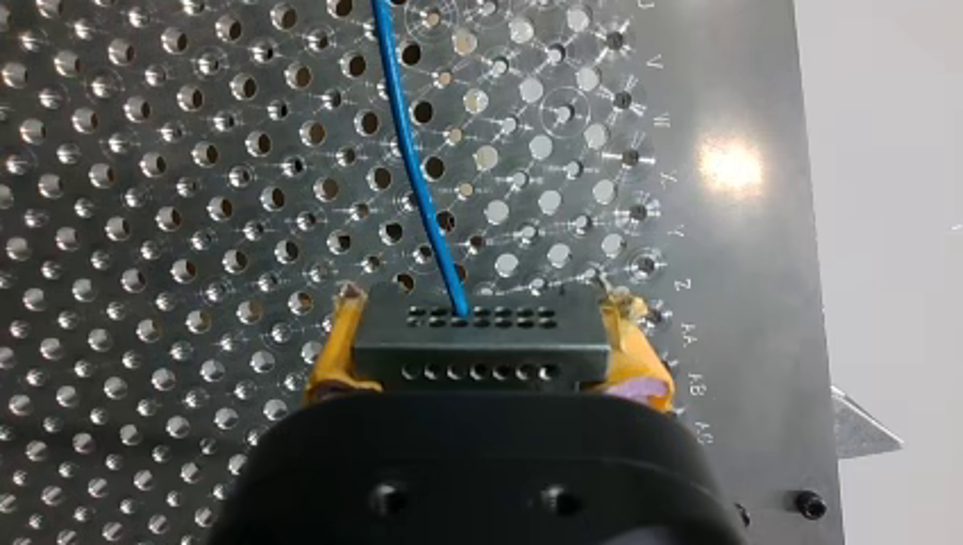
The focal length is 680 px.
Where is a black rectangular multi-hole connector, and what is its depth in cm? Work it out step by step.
Position in the image: (530, 341)
Opposite edges: (357, 337), (605, 337)
Size in the image = 605 − 357 = 248 px
Actual size ≈ 4.1 cm
Depth = focal length × actual size ÷ size in the image = 680 × 4.1 ÷ 248 = 11.2 cm
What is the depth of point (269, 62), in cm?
24.9
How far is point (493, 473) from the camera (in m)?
0.076
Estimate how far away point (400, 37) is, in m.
0.250
